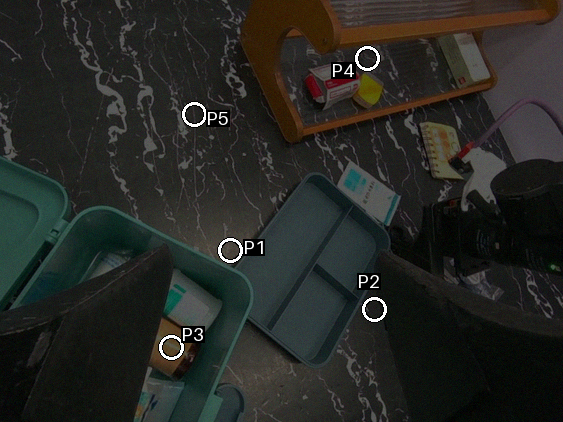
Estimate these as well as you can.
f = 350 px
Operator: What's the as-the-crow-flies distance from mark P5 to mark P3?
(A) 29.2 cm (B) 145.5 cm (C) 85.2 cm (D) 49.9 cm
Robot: (A) 29.2 cm
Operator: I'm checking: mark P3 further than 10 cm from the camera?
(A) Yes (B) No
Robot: (A) Yes
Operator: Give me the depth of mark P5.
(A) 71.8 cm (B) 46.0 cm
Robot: (B) 46.0 cm
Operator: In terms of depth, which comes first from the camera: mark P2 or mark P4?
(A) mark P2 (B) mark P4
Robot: (A) mark P2
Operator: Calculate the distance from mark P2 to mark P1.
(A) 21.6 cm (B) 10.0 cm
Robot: (A) 21.6 cm
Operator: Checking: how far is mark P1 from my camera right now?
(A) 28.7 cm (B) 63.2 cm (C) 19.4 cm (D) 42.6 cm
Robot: (D) 42.6 cm
